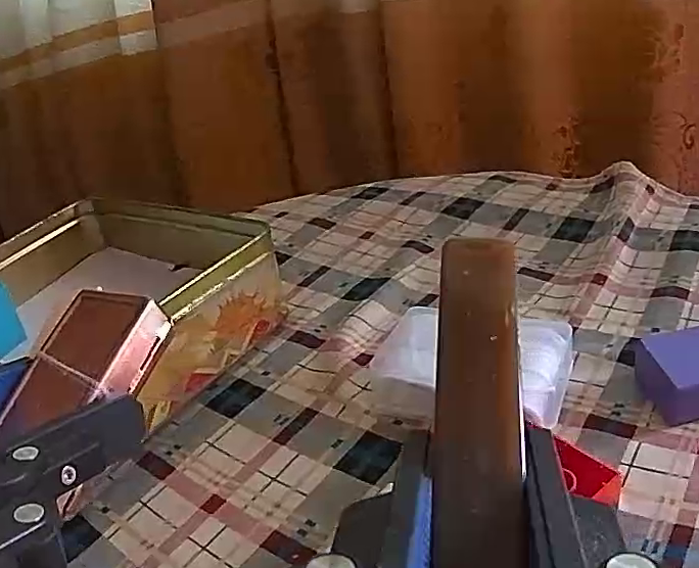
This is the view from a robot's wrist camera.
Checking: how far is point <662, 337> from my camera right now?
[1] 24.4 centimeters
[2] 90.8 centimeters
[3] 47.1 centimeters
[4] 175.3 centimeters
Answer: [1]
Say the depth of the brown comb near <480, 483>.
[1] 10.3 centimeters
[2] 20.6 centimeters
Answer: [1]
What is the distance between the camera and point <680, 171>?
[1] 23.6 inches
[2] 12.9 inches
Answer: [1]
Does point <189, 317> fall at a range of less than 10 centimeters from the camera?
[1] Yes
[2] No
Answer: [2]
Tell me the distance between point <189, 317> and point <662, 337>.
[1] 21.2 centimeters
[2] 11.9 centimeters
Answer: [1]
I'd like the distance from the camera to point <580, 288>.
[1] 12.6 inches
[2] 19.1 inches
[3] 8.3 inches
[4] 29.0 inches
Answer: [1]
